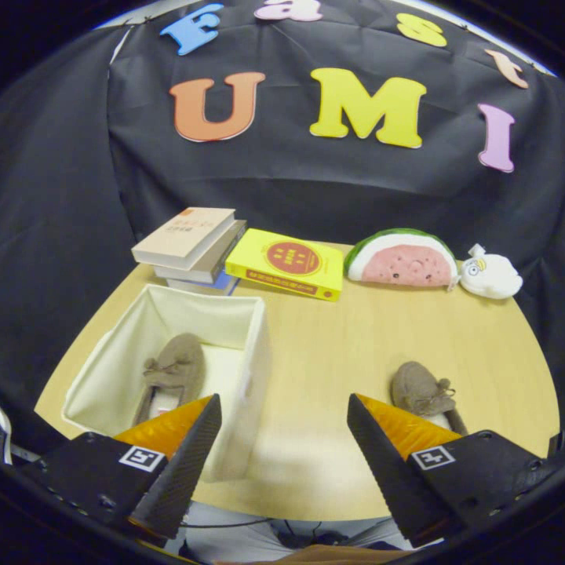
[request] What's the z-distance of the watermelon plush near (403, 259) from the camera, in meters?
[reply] 0.563
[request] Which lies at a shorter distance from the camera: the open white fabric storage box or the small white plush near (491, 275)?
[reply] open white fabric storage box
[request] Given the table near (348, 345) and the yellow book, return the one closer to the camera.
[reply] table
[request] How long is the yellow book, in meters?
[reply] 0.266
